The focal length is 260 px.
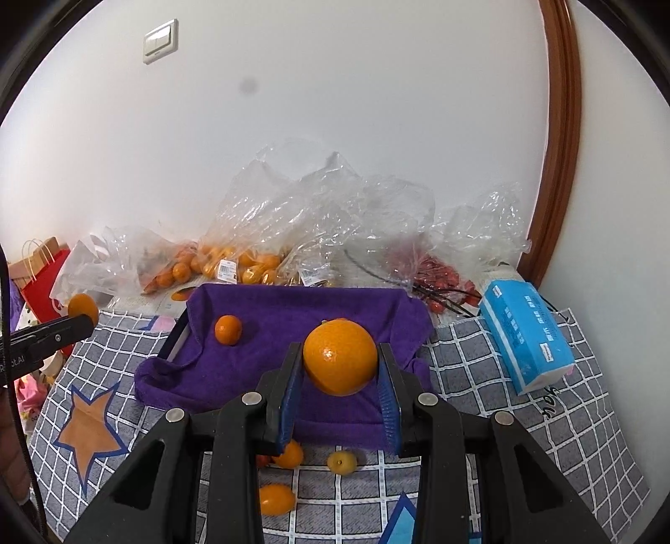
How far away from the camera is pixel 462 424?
0.066m

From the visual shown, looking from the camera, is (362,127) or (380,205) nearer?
(380,205)

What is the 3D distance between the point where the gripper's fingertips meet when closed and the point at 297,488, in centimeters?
17.5

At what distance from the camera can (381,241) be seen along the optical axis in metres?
0.340

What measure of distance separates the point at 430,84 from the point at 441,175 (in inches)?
6.86

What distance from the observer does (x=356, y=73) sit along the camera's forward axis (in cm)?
31.9

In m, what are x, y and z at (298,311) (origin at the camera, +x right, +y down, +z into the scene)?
(-0.060, 0.039, 0.376)

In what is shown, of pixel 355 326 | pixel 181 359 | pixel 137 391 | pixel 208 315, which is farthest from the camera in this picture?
pixel 208 315

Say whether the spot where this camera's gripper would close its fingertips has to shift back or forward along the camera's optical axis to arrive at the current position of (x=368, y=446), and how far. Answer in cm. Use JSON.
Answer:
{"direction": "forward", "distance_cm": 8.8}

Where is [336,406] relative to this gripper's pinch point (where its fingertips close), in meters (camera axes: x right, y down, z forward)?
(-0.004, 0.096, 0.131)

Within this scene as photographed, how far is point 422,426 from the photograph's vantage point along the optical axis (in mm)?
67

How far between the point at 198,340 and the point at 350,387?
0.994 ft

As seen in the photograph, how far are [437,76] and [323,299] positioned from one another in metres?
0.427

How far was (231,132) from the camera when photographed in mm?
378

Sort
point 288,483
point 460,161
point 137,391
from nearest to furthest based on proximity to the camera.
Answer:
1. point 288,483
2. point 137,391
3. point 460,161

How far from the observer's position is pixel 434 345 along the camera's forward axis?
0.322 meters

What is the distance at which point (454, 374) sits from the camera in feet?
0.934

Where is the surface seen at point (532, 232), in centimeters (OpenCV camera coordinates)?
(43.9, -11.9, 46.0)

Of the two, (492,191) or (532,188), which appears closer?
(492,191)

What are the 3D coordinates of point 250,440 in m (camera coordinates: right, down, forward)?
(-0.025, 0.043, 0.059)

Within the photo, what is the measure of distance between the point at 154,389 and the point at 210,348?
10.6cm

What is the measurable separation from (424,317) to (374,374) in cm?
23.9

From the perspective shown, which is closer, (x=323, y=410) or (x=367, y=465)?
(x=367, y=465)

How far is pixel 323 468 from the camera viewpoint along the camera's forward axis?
208 mm

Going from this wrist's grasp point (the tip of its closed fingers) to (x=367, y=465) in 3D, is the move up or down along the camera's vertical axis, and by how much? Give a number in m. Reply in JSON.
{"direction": "down", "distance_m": 0.141}

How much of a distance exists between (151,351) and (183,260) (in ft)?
0.699

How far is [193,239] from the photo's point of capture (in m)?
0.508
